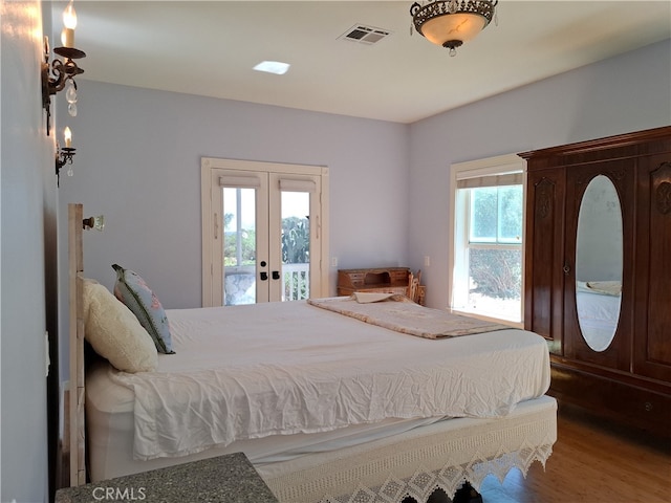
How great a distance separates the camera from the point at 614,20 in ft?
9.59

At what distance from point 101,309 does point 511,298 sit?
12.5 feet

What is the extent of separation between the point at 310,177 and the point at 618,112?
2.91 metres

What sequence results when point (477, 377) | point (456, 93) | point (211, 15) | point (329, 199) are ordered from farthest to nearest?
point (329, 199), point (456, 93), point (211, 15), point (477, 377)

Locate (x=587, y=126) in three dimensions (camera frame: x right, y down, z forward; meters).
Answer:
(2.03, -1.01, 3.75)

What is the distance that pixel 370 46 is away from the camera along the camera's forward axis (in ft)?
10.9

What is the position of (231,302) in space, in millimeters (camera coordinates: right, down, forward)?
(-1074, 523, 4789)

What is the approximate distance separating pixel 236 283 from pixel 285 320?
188cm

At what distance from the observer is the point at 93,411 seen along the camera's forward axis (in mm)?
1647

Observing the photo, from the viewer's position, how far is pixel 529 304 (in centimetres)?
368

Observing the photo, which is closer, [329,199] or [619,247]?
[619,247]

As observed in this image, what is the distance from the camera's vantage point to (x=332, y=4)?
2705mm

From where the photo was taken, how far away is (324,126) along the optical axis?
17.0 feet

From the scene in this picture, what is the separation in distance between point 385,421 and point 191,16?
8.47ft

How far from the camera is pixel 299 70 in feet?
12.5

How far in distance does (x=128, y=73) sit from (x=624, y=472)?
4536 mm

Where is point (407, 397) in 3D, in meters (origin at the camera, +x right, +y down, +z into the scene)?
(0.32, 0.66, 2.10)

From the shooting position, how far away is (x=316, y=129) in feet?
16.9

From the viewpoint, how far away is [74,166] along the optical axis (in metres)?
4.02

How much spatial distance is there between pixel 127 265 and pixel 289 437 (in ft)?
9.79

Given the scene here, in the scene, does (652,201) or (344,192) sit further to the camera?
(344,192)

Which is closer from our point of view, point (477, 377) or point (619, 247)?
point (477, 377)

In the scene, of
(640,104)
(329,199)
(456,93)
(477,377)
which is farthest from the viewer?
(329,199)
